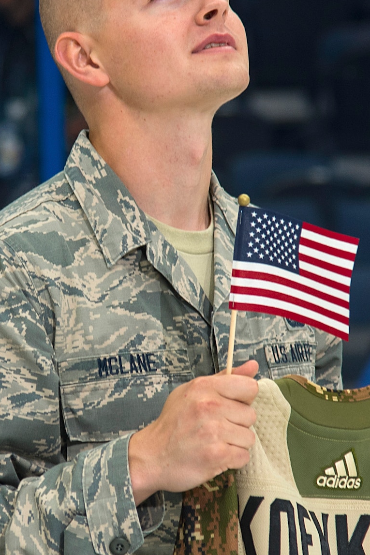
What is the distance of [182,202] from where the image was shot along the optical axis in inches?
133

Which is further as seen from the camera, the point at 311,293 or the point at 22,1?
the point at 22,1

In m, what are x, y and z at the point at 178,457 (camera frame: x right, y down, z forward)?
(-0.01, 0.21, 2.63)

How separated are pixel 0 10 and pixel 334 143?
10.3 ft

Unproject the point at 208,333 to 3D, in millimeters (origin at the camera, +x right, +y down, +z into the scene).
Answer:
(33, 79, 3238)

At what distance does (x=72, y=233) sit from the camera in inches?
125

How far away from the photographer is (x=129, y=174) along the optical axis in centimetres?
334

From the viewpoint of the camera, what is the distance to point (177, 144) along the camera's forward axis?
10.8 ft

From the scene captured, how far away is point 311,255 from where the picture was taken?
307 centimetres

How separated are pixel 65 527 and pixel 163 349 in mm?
524

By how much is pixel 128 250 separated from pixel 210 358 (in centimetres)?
21

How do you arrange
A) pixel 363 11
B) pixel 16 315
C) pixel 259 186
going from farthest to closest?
1. pixel 363 11
2. pixel 259 186
3. pixel 16 315

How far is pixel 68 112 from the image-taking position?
753 cm

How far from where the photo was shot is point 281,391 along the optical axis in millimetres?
2953

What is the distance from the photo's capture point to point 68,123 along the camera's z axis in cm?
748

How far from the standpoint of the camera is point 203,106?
3.23m

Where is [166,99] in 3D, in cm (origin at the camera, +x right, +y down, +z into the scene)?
(-3, -25, 322)

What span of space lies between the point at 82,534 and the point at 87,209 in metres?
0.68

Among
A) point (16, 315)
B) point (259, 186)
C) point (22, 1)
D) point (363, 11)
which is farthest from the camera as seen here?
point (363, 11)

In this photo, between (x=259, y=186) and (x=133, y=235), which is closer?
(x=133, y=235)

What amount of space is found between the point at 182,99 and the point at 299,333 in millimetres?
486

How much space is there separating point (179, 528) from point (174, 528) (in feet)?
0.97
